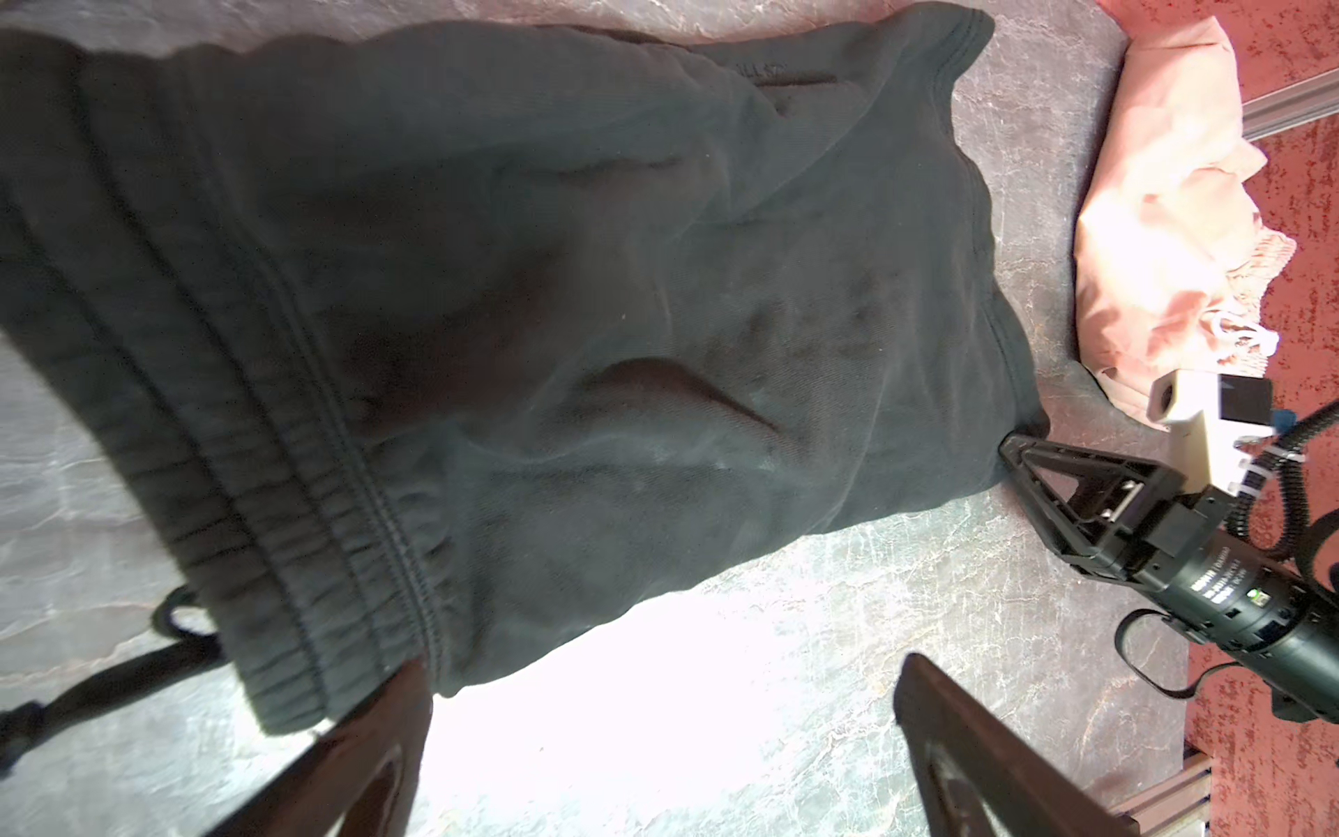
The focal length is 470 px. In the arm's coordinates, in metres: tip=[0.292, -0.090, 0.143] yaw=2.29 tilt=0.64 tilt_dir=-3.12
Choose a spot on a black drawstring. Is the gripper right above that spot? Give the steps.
Black drawstring: pixel (109, 695)
Going straight down, the gripper lands at: (541, 552)
Error right in the image ≈ -0.135 m
Error up in the image ≈ -0.032 m
Image right, in the arm's axes = (cos(yaw), sin(yaw)) = (cos(2.29), sin(2.29)) = (-0.659, 0.752)
Image up, in the arm's axes = (-sin(yaw), cos(yaw)) = (-0.752, -0.659)
Move = error right × image right + error up × image up = -0.135 × (-0.659, 0.752) + (-0.032) × (-0.752, -0.659) = (0.113, -0.080) m
Target = tip + move = (0.292, -0.090) + (0.113, -0.080) = (0.405, -0.170) m
Length of the move = √(0.113² + (-0.080)²) = 0.138 m
Lined up (within 0.02 m)? 0.138 ≥ 0.02, so no
